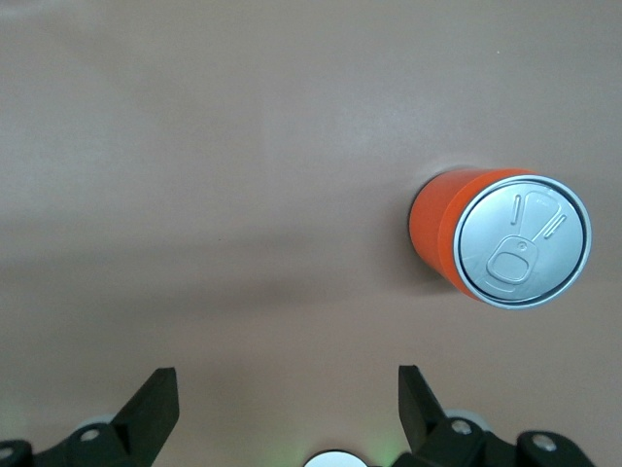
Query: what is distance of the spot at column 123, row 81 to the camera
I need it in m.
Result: The camera is 0.629 m from the spot at column 123, row 81.
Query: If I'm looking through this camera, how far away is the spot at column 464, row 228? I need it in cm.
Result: That's 45.3 cm.
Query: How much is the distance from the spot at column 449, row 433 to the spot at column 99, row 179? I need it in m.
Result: Around 0.711 m, point to point.
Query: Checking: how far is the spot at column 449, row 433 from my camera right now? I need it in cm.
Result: The camera is 10.3 cm from the spot at column 449, row 433.
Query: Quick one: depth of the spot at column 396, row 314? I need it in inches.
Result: Close to 27.1 in.
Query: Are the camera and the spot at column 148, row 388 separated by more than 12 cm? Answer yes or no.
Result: Yes
